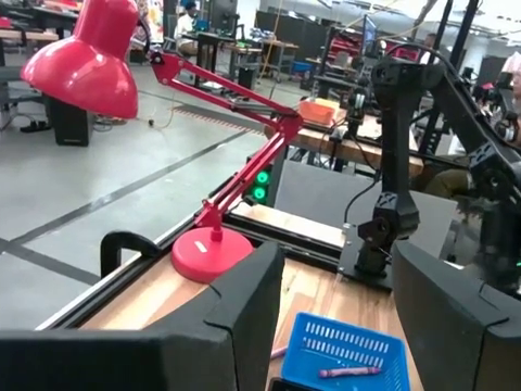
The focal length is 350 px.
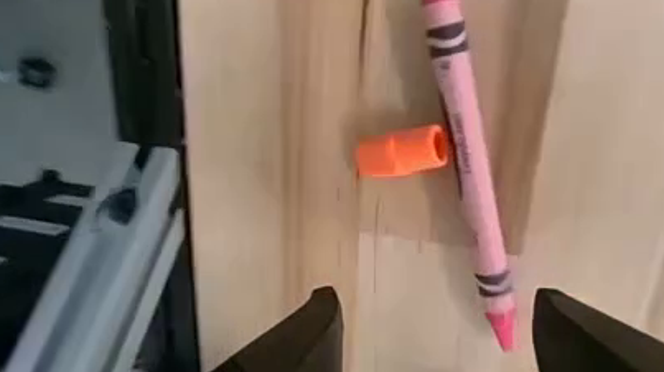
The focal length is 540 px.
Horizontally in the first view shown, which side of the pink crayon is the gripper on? left
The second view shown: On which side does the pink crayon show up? right
